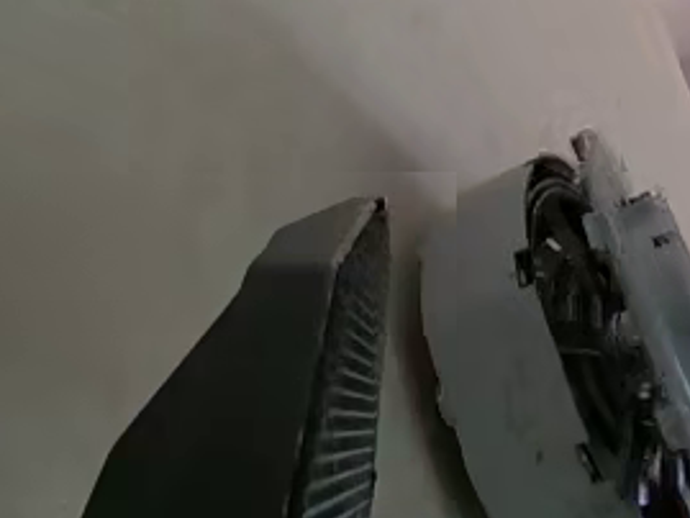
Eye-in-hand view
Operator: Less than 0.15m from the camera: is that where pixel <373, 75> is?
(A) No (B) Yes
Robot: A
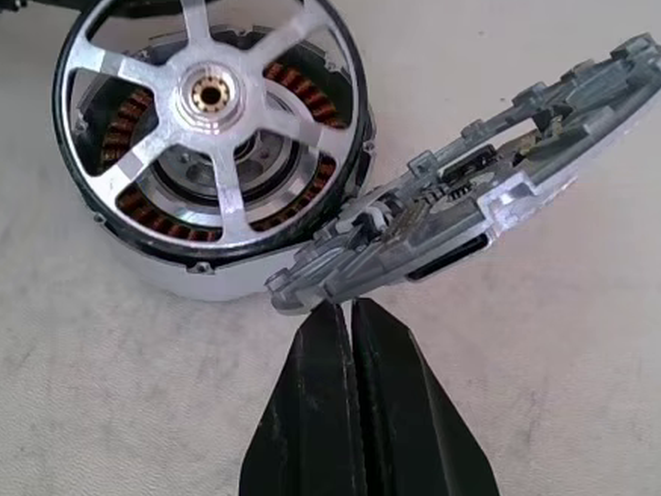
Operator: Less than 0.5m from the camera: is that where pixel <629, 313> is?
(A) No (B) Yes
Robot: B
